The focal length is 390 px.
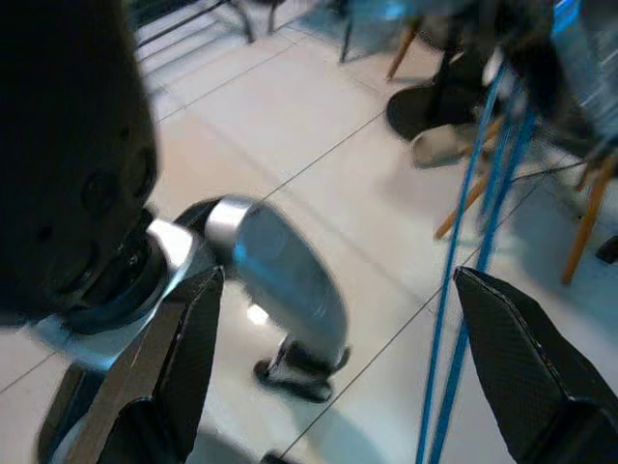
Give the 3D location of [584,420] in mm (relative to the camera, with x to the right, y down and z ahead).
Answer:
(47, 33, 66)

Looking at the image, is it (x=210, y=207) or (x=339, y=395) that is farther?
(x=339, y=395)

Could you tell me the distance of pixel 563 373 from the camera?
0.230 feet

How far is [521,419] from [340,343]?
0.49 m

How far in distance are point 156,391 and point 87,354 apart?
0.25 m

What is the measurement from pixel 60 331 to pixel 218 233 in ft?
0.51

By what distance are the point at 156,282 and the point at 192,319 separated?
21.9 centimetres

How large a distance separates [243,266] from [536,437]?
33.1 centimetres

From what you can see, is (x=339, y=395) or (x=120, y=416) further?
(x=339, y=395)

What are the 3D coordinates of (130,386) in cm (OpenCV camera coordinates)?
(-3.1, 2.8, 7.0)

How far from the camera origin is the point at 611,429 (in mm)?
62

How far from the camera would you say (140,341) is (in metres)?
0.08

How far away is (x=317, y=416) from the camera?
924mm

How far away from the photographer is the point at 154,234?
31.8 centimetres

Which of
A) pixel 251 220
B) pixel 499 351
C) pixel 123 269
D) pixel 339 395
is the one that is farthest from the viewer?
pixel 339 395

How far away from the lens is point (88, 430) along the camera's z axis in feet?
0.21

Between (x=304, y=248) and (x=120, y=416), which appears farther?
(x=304, y=248)

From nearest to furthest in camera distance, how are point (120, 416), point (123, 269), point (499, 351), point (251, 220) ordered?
point (120, 416)
point (499, 351)
point (123, 269)
point (251, 220)

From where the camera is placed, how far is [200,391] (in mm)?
89

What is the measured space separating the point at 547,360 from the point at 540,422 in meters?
0.01

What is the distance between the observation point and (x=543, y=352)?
75mm

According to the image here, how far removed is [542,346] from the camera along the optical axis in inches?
2.98

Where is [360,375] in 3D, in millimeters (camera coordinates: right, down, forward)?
(137, 368, 969)
